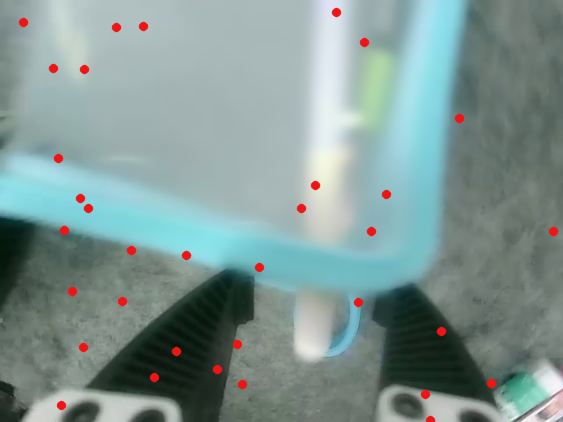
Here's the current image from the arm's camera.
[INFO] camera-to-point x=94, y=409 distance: 0.07 m.
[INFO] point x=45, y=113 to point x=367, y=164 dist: 0.16 m.
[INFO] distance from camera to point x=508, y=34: 0.19 m.
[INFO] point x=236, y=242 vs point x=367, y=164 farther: Point x=367, y=164.
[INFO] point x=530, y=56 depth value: 0.19 m.
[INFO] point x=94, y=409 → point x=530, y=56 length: 0.22 m.
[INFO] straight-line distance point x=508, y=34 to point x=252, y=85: 0.12 m.
